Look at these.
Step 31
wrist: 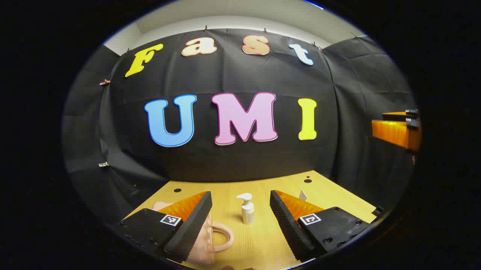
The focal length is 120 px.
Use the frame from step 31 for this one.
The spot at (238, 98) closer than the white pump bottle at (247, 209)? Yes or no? no
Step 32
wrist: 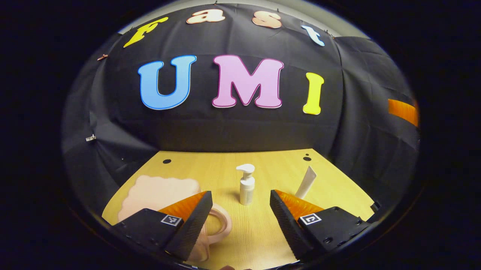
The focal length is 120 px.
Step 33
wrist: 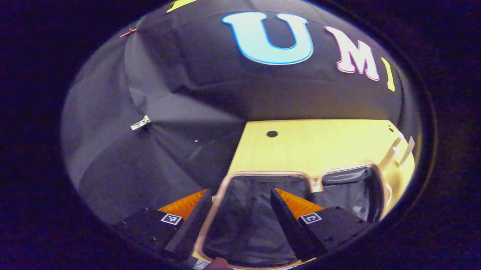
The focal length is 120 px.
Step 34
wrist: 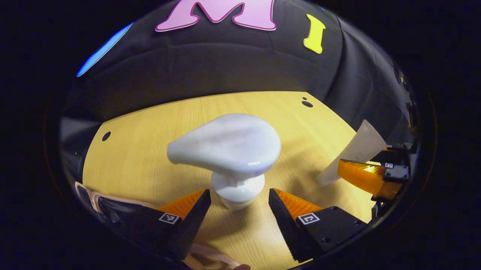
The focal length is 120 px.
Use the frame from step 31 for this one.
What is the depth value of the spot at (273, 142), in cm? 68.5
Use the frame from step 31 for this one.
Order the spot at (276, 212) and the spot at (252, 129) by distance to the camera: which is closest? spot at (276, 212)
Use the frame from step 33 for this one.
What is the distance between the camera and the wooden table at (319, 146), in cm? 34.8
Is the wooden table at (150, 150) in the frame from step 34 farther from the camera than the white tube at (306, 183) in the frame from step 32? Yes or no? no
